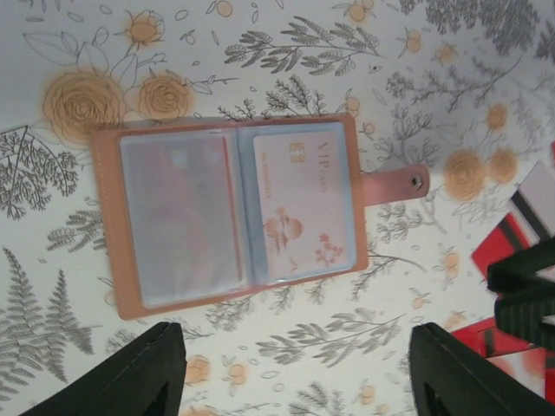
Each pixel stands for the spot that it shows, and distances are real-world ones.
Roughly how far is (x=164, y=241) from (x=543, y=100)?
316 mm

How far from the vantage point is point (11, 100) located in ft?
0.636

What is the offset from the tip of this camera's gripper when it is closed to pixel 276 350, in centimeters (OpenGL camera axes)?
(-0.6, -5.9, -15.0)

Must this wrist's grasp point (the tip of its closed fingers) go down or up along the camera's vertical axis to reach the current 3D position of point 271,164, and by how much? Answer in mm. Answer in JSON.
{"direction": "up", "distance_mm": 60}

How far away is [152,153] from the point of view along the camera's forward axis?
205 mm

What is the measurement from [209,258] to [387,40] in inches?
7.40

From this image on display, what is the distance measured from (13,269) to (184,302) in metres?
0.089

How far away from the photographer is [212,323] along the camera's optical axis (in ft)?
0.759

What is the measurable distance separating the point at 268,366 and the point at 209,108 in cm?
16.6

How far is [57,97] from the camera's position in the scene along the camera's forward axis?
0.200 metres

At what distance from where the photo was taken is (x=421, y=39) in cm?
26.2

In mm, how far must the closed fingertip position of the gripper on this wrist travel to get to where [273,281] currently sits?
134

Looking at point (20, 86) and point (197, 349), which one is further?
point (197, 349)

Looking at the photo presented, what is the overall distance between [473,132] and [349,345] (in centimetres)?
18.5

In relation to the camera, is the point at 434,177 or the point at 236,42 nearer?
the point at 236,42

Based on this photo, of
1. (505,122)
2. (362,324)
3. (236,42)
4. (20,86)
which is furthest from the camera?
(505,122)

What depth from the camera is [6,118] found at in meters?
0.194

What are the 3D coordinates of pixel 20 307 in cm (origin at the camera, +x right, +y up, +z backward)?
(-13.5, -5.2, -20.1)

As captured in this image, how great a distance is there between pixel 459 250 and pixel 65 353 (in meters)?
0.271

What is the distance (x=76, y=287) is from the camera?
0.208 m

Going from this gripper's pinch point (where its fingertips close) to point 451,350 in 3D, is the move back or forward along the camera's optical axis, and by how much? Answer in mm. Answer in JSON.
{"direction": "back", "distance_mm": 20}

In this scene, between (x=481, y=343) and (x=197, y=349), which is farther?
(x=481, y=343)

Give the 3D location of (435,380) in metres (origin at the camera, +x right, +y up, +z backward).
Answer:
(0.035, -0.039, -0.082)

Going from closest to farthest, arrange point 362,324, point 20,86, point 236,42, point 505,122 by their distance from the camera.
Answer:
point 20,86, point 236,42, point 362,324, point 505,122

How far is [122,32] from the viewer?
0.207 m

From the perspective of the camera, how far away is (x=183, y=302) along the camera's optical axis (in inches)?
8.49

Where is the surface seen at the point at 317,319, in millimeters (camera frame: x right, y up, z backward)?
(27, -75, -252)
